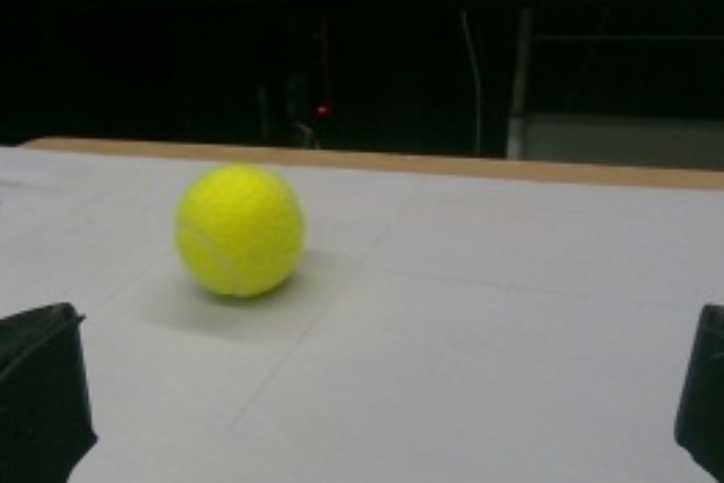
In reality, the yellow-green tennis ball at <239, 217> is 6.2 centimeters wide.
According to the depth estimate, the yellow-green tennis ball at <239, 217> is 27.9 centimeters from the camera.
